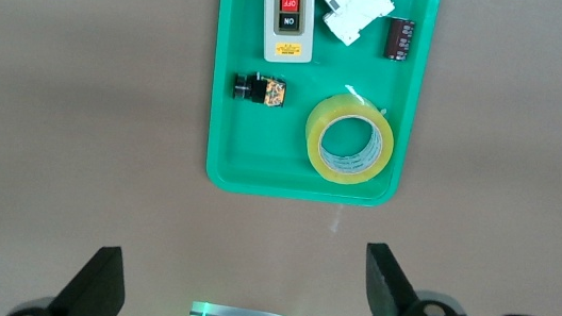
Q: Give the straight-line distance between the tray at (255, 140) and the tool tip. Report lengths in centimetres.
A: approx. 41.4 cm
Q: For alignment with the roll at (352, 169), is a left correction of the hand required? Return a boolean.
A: false
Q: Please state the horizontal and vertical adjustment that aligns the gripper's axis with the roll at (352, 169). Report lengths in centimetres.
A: 11.6 cm to the right, then 6.7 cm down
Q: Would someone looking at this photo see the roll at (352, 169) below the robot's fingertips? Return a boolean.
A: false
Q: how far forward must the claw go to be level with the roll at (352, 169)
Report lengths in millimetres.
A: approx. 379 mm
